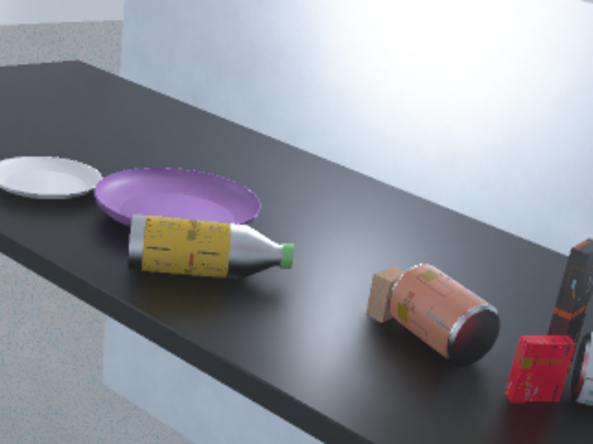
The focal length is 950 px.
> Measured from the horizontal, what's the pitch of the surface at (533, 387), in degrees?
Approximately 90°
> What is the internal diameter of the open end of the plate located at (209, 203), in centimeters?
Approximately 21.3 cm
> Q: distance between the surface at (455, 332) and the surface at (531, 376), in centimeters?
Approximately 8.9 cm
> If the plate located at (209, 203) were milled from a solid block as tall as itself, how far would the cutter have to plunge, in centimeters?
Approximately 2.6 cm
